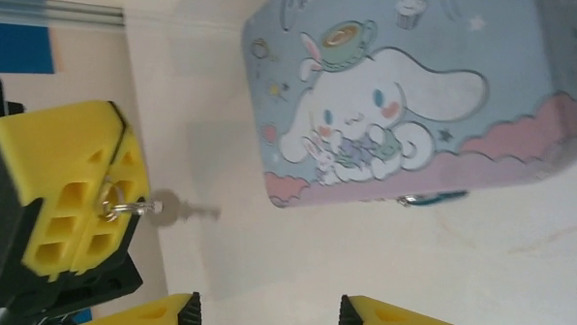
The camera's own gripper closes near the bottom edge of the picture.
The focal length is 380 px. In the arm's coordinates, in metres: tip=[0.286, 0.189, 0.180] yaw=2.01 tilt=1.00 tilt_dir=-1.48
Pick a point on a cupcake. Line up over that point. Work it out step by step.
Cupcake: at (412, 5)
Where the gripper would land: (550, 210)
Error right in the picture ~ -0.031 m
Error up in the picture ~ 0.091 m
Picture right, in the arm's axes = (cos(yaw), sin(yaw)) = (cos(2.01), sin(2.01)) = (-0.425, 0.905)
Picture up, in the arm's axes = (-sin(yaw), cos(yaw)) = (-0.905, -0.425)
Move = error right * picture right + error up * picture up = -0.031 * (-0.425, 0.905) + 0.091 * (-0.905, -0.425) = (-0.069, -0.067) m
Target = tip + move = (0.286, 0.189) + (-0.069, -0.067) = (0.217, 0.122) m
Length of the move = sqrt((-0.069)**2 + (-0.067)**2) = 0.096 m
Lined up to begin with (within 0.02 m)? 0.096 >= 0.02, so no
